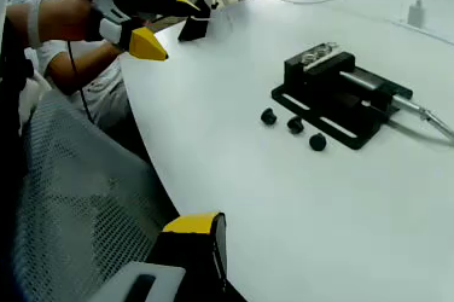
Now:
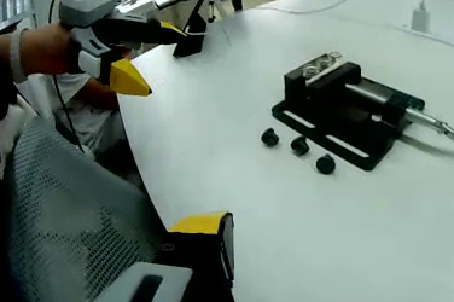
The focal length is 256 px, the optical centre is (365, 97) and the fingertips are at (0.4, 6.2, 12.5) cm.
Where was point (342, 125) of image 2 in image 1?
[335, 108]
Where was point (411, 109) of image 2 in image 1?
[398, 96]
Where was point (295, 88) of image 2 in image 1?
[293, 74]
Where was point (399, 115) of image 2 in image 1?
[386, 101]
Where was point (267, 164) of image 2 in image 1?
[265, 142]
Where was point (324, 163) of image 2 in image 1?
[317, 141]
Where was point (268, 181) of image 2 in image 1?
[265, 158]
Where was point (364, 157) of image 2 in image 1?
[352, 138]
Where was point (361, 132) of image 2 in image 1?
[352, 115]
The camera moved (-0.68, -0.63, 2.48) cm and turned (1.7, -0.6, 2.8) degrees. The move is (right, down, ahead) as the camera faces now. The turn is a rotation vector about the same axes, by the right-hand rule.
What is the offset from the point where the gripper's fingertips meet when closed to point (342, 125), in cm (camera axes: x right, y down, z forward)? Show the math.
Match in image 1: (335, 108)
Lens distortion: small
With the camera's turn undone = (335, 108) rotated by (-1.7, 0.6, -2.8) degrees = (338, 117)
Disparity in y = 117 - 125 = -8 px, too small to triangulate
Depth by eye ≈ 27.7 cm
Right of the camera = (x - centre x) * depth / focal length = (342 - 365) * 27.7 / 256 = -2.5 cm
Down from the camera = (y - centre y) * depth / focal length = (125 - 97) * 27.7 / 256 = 3.0 cm
From the fingertips = (right, down, depth) - fingertips = (-2.5, 3.0, 27.7) - (0.4, 6.2, 12.5) = (-2.9, -3.2, 15.2) cm
Is that point where the fingertips would close? no
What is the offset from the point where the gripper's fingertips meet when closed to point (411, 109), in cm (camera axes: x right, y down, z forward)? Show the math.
Match in image 1: (398, 96)
Lens distortion: small
With the camera's turn undone = (398, 96) rotated by (-1.7, 0.6, -2.8) degrees = (401, 102)
Disparity in x = 401 - 411 = -10 px
Pixels from centre = 401 - 365 = 36 px
Depth = (focal length * move right - pixels from centre * move ahead) / disparity = (256 * (-0.68) - 36 * 2.48) / (-10) = (-174.08 - 89.28) / (-10) = -263.36 / (-10) = 26.3 cm
Right of the camera = (x - centre x) * depth / focal length = (411 - 365) * 26.3 / 256 = 4.7 cm
Down from the camera = (y - centre y) * depth / focal length = (109 - 97) * 26.3 / 256 = 1.2 cm
From the fingertips = (right, down, depth) - fingertips = (4.7, 1.2, 26.3) - (0.4, 6.2, 12.5) = (4.3, -5.0, 13.8) cm
Is that point where the fingertips would close? no
